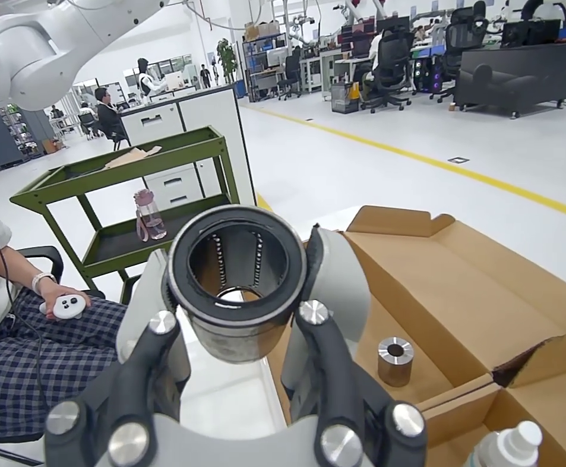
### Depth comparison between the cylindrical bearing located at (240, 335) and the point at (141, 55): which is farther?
The point at (141, 55) is the more distant one.

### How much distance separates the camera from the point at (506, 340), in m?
0.331 meters or so.

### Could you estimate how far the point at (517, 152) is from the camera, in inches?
96.6 inches.

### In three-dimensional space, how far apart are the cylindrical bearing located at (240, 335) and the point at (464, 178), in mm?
Looks like 2468 millimeters.

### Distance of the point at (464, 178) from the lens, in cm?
About 215.1 centimeters from the camera.

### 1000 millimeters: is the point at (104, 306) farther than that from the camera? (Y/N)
N.

